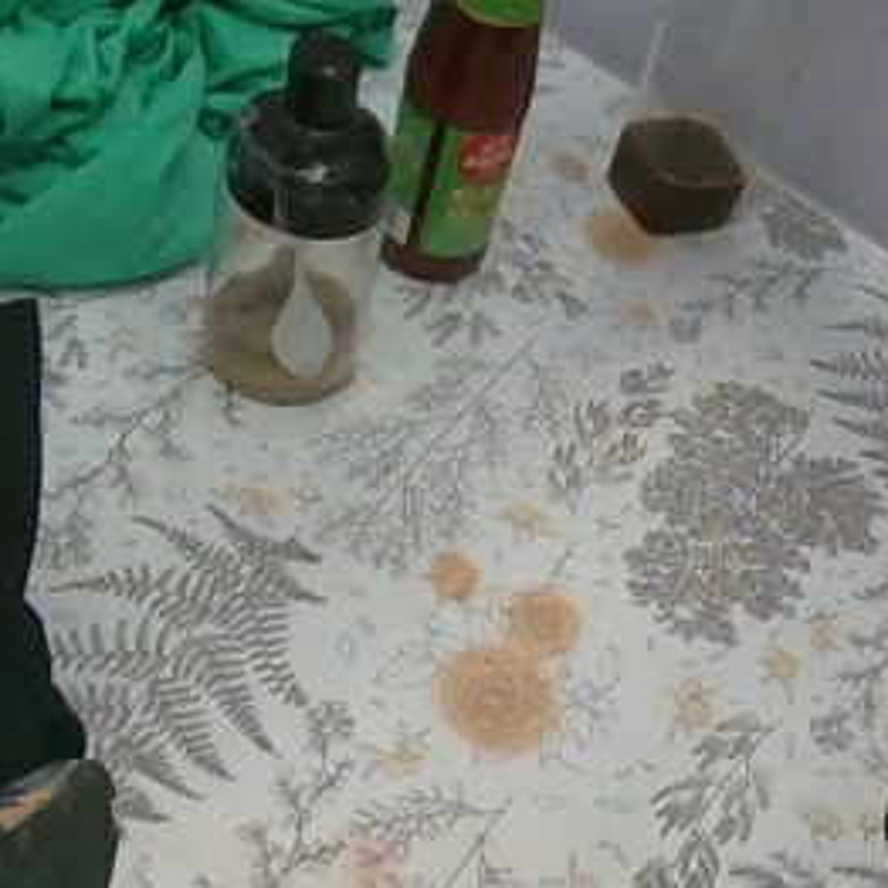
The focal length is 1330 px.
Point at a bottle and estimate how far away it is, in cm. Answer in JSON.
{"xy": [476, 55], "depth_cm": 51.2}
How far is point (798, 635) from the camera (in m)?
0.54
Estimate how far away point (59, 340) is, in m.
0.53
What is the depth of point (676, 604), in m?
0.53
